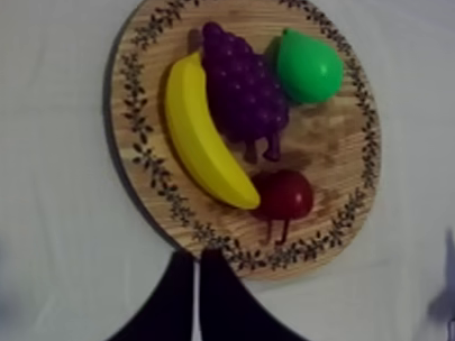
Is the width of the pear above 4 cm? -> Yes.
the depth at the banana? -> 37.0 cm, roughly.
